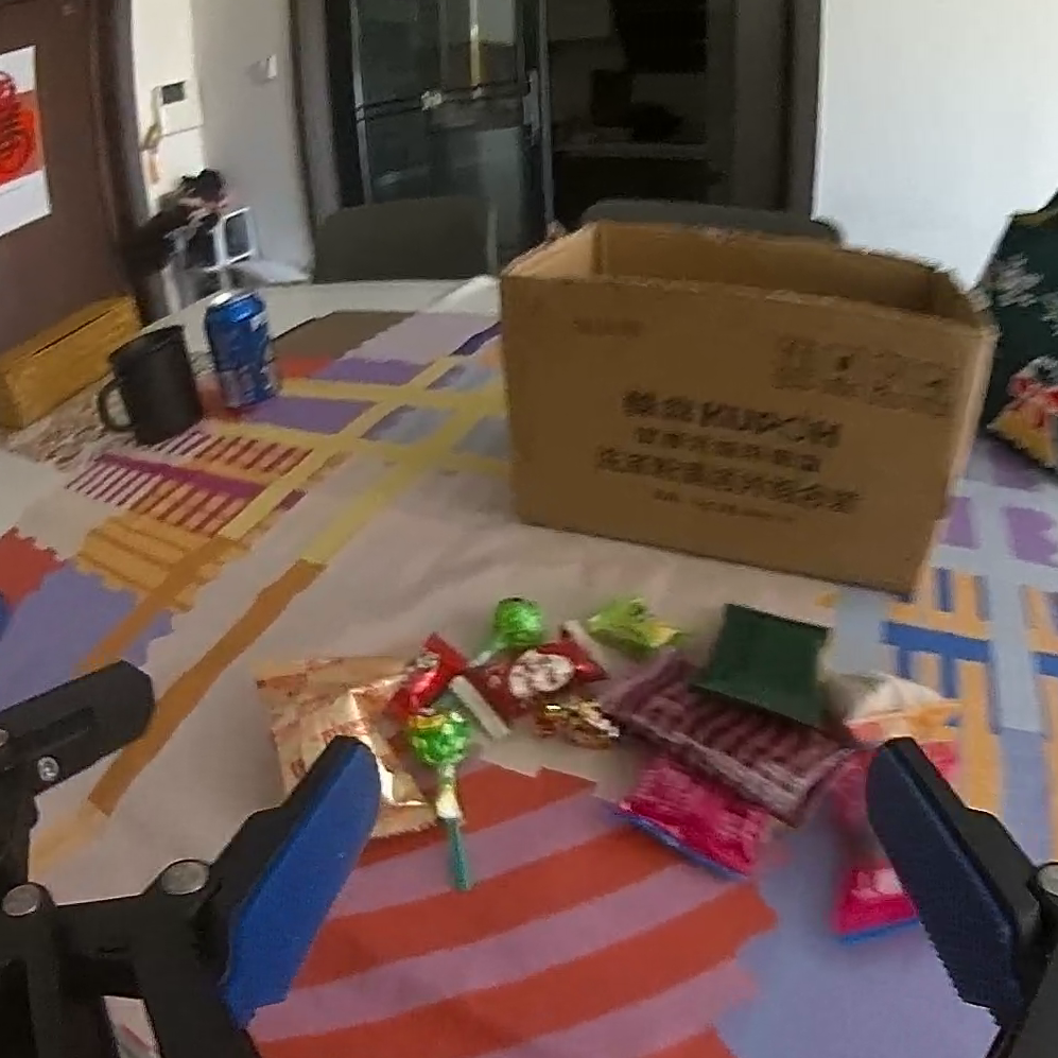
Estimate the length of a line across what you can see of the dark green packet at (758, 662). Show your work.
Real size ≈ 4.7 cm
Endpoints: (709, 649), (819, 678)
Size in the image = √((819 - 709)² + (678 - 649)²) = 114 px
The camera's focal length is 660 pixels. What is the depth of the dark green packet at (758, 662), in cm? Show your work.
Depth = focal length · real size / size in the image = 660 · 4.7 / 114 = 27.2 cm
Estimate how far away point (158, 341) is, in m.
0.478
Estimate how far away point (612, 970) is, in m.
0.186
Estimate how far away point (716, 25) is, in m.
1.262
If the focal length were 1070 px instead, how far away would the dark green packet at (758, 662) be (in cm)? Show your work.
Depth = focal length · real size / size in the image = 1070 · 4.7 / 114 = 44.1 cm
